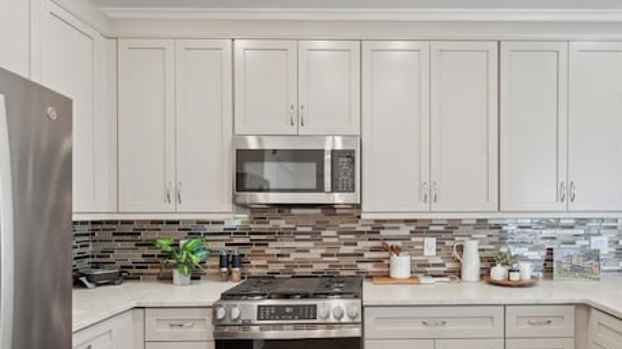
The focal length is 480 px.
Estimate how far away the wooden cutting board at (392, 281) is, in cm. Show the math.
Endpoints: (370, 280), (420, 280)
True span ≈ 31.0 cm
Span in pixels = 420 - 370 = 50 px
Depth = focal length * true span / span in pixels = 480 * 31.0 / 50 = 297.6 cm
